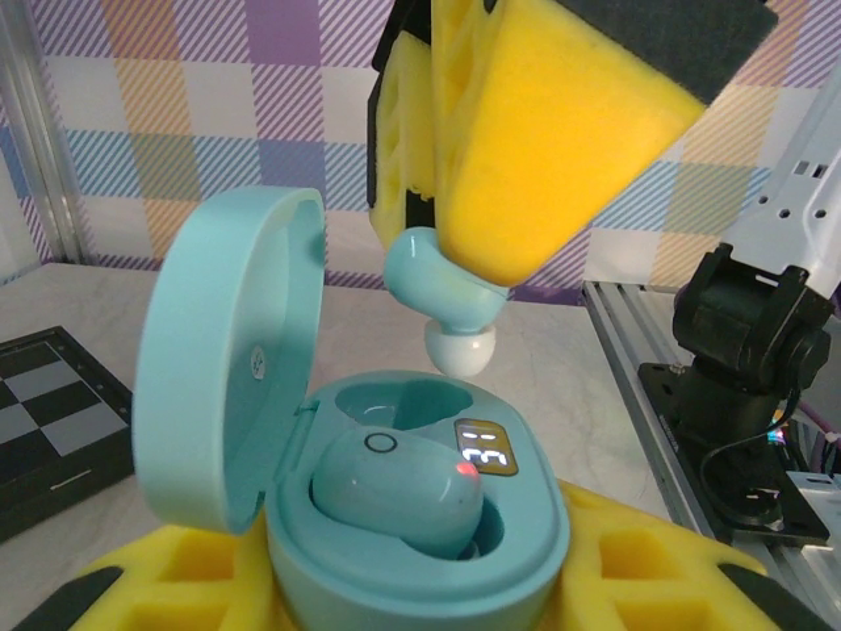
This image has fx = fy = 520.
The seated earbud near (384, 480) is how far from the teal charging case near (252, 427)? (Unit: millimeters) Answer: 28 mm
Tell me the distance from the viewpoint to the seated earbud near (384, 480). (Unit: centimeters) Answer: 6.0 cm
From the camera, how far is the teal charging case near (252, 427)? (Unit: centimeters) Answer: 7.8 cm
